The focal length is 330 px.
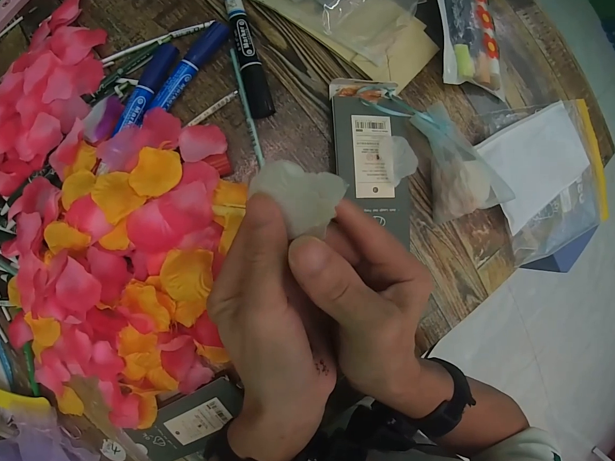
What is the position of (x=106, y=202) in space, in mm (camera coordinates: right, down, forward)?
(-161, -28, 230)

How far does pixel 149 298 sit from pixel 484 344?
1337 mm

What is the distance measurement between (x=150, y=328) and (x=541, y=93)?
0.51 metres

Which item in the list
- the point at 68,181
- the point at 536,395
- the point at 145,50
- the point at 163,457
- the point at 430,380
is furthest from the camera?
the point at 536,395

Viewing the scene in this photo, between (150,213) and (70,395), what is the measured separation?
0.827 feet

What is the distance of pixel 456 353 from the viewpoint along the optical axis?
1145 mm

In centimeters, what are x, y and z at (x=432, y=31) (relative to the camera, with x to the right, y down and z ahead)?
(13.2, -21.9, 28.9)

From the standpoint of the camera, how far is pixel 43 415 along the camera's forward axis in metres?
0.25

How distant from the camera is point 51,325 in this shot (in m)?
0.24

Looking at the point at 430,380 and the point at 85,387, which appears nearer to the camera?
the point at 430,380

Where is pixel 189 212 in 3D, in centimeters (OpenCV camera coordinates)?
(-9.5, -1.6, 25.4)

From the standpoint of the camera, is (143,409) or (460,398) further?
(143,409)

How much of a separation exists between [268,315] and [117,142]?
0.21 metres

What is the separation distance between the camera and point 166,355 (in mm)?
246

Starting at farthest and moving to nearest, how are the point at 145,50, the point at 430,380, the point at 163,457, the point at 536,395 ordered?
the point at 536,395
the point at 163,457
the point at 145,50
the point at 430,380

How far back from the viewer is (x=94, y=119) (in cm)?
24.2

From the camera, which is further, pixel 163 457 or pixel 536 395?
pixel 536 395

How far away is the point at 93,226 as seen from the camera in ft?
0.73

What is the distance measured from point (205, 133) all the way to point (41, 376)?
1.073 ft

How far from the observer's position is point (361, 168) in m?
0.28

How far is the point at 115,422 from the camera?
269 mm

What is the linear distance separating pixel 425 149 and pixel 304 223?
0.19 metres

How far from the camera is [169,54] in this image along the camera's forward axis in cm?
24.9
